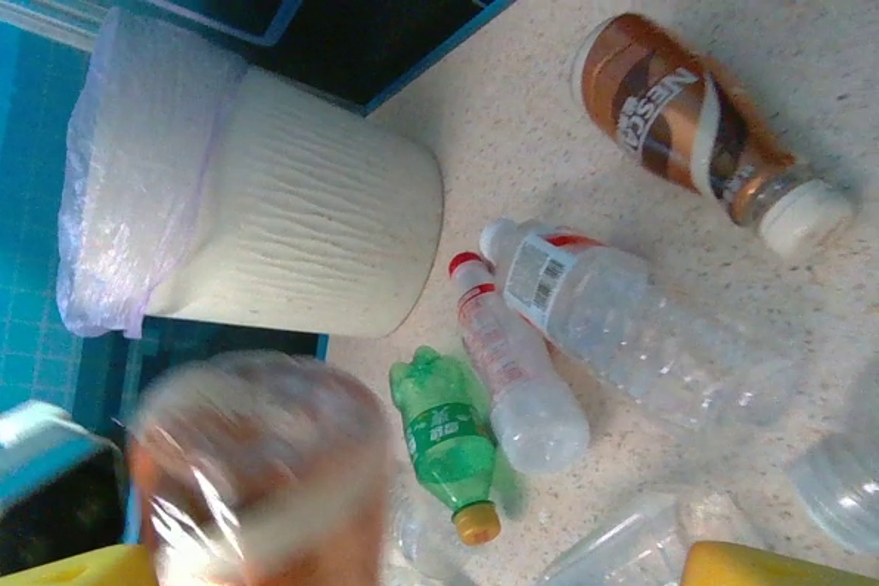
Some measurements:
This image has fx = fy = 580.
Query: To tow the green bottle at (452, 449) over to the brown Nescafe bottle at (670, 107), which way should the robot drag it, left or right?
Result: right
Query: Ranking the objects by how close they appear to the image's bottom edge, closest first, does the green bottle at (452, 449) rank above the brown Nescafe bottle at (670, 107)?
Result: yes
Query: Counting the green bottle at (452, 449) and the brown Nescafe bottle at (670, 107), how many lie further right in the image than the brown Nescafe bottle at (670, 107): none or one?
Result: none
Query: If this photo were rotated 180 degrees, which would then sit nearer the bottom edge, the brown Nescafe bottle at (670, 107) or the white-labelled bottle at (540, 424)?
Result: the brown Nescafe bottle
